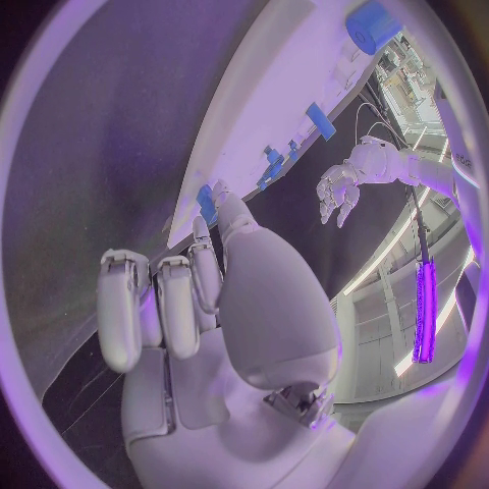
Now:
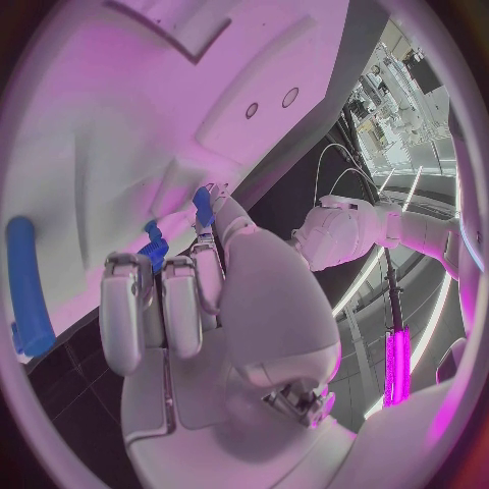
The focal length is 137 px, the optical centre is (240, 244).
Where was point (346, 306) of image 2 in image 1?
[381, 265]
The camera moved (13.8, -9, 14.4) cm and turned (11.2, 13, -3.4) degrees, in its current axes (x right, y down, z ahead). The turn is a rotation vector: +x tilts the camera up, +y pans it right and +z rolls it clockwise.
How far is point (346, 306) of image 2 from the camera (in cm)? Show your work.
Same point in image 1: (381, 265)
Lens distortion: too large to triangulate
Depth by eye ≈ 218.3 cm
